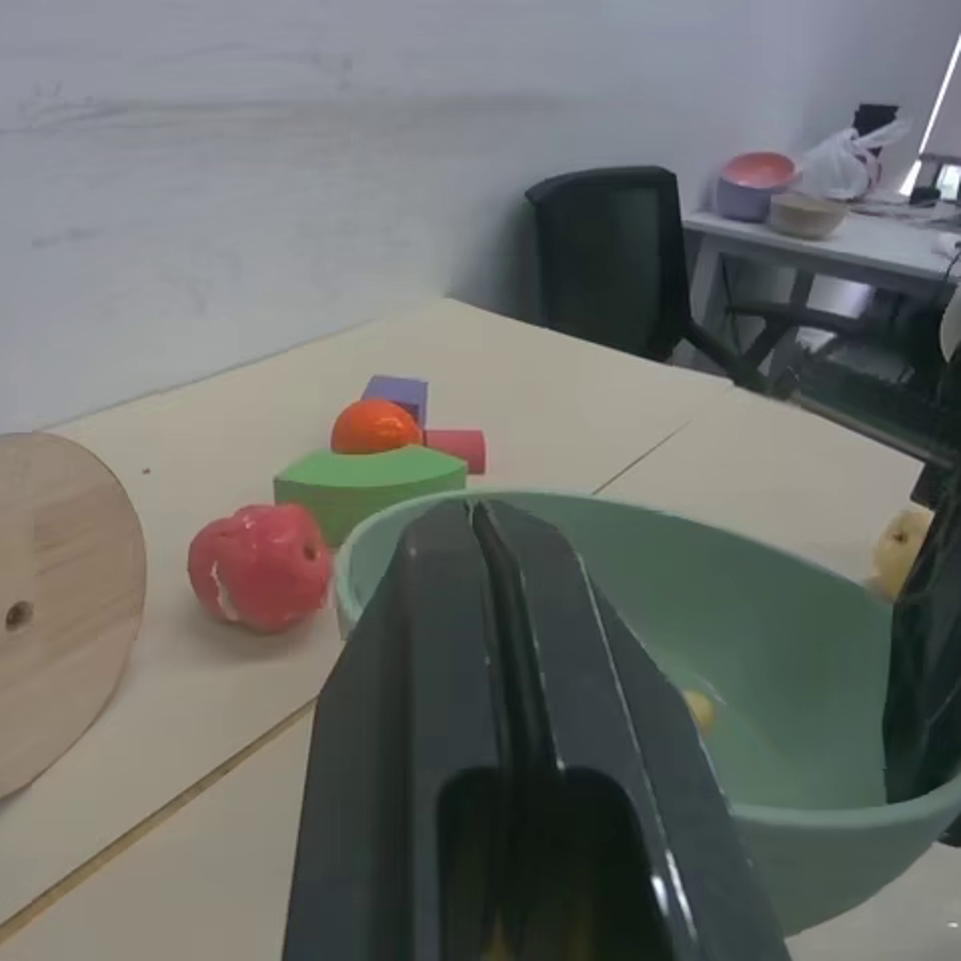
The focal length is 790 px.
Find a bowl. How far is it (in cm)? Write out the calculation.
Position in the image: (809, 219)
Edge pixels: (771, 210), (840, 224)
Span in pixels = sqrt((840 - 771)^2 + (224 - 210)^2) = 70 px
Real span ≈ 10.6 cm
Distance from the camera = focal length * real span / span in pixels = 790 * 10.6 / 70 = 119.6 cm
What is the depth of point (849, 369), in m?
0.213
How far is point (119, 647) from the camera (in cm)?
36.2
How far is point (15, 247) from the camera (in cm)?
57.1
